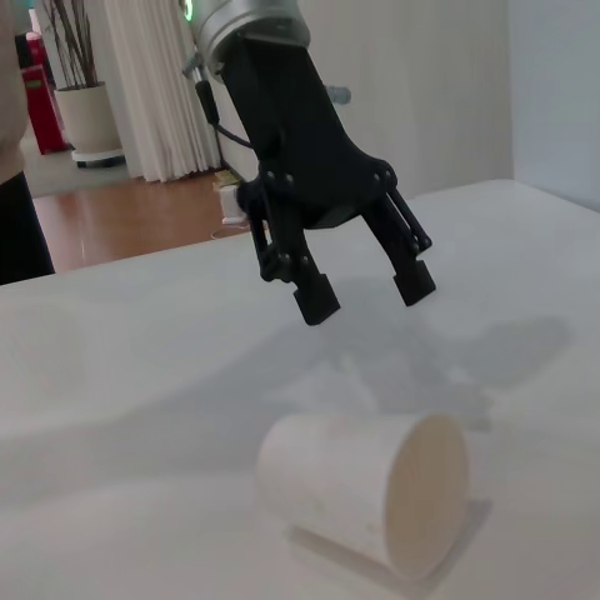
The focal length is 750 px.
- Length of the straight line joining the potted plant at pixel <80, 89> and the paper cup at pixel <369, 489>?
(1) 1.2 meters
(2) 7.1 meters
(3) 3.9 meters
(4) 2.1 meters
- 3
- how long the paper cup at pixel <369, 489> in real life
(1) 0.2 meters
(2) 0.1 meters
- 2
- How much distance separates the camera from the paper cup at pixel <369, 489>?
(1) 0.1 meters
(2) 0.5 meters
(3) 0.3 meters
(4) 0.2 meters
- 3
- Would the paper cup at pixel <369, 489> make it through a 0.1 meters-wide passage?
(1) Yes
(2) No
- 1
